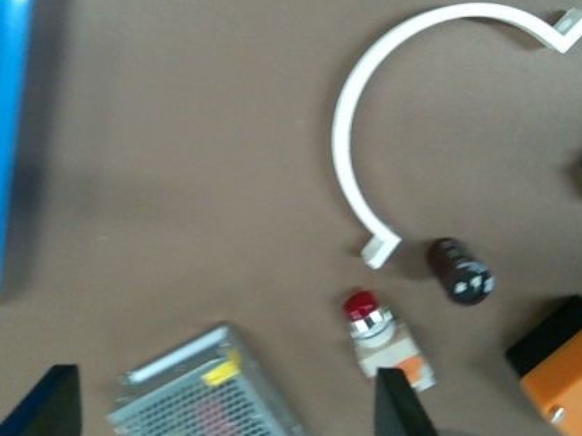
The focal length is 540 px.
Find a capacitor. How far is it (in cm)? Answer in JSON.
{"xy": [466, 280], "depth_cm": 33.1}
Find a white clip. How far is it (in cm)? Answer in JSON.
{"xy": [558, 37], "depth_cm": 31.3}
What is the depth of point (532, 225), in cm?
36.9
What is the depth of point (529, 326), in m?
0.39
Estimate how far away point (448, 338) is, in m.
0.39
